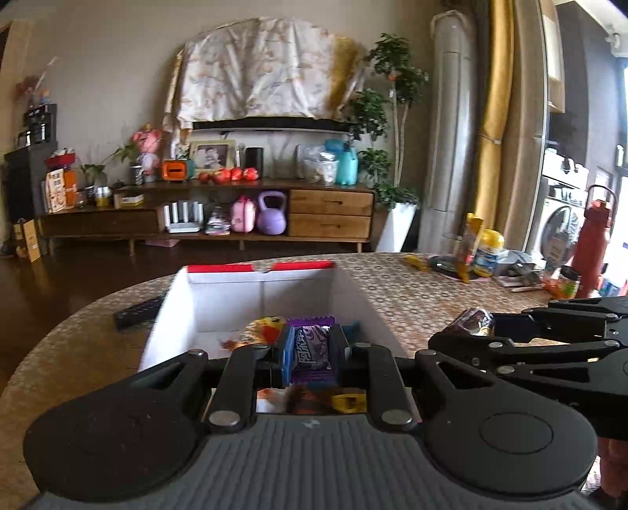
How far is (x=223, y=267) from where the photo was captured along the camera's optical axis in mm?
351

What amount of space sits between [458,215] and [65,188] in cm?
274.6

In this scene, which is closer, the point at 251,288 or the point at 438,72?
the point at 251,288

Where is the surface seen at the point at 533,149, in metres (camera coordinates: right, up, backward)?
(1.244, 0.628, -1.205)

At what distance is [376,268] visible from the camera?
2.061 feet

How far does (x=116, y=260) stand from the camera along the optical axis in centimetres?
160.9

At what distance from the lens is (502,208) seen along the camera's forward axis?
1455 mm

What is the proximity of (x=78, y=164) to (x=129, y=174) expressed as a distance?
52.2cm

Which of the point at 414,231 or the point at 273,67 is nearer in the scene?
the point at 273,67

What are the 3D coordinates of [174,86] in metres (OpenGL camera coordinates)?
(-0.854, 1.091, -1.456)

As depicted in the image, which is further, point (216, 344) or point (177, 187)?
point (177, 187)

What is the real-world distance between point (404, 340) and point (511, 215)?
4.903 ft

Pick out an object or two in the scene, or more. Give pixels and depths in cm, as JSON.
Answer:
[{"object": "red box", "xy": [259, 292], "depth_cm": 37.9}, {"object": "purple candy", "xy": [312, 350], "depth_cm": 13.3}]

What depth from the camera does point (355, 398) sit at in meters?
0.23

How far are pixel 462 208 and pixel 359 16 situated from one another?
1423 millimetres

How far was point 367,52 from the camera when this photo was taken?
58.65 inches

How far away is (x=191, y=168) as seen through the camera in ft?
5.41

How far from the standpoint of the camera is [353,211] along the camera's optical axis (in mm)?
1671
